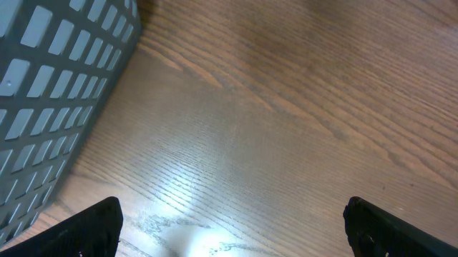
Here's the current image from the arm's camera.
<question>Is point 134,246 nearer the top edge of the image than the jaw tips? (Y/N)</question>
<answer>N.</answer>
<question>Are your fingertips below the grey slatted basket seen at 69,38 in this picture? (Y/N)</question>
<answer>Y.</answer>
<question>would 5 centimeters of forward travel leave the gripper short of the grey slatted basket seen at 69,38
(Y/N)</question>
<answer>Y</answer>
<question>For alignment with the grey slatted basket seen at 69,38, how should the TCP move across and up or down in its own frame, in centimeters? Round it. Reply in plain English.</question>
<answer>The sideways and vertical offset from the gripper's axis to the grey slatted basket seen at 69,38 is 12 centimeters left and 6 centimeters up.</answer>
